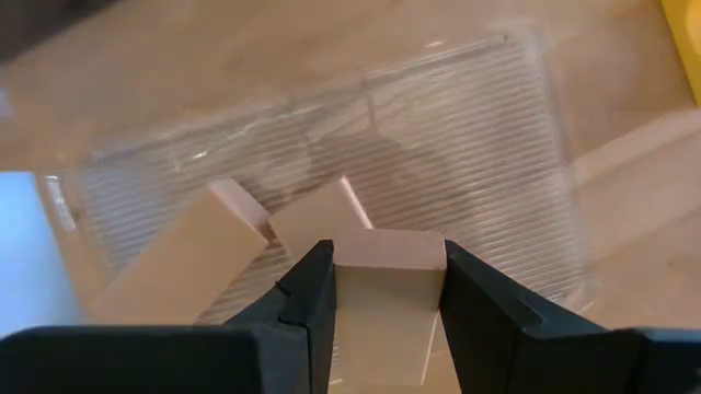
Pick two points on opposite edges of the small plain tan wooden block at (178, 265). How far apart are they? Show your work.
True size ≈ 2.9 cm
Edges: (153, 241), (214, 300)
Size in the image = √((214 - 153)² + (300 - 241)²) = 85 px
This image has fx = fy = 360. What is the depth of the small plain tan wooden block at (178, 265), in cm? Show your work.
Distance = focal length × true size / size in the image = 360 × 2.9 / 85 = 12.3 cm
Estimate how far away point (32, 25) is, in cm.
13.4
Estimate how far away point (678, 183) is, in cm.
15.9
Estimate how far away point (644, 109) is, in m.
0.156
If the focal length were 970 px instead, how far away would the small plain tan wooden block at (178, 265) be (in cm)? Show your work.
Distance = focal length × true size / size in the image = 970 × 2.9 / 85 = 33.1 cm
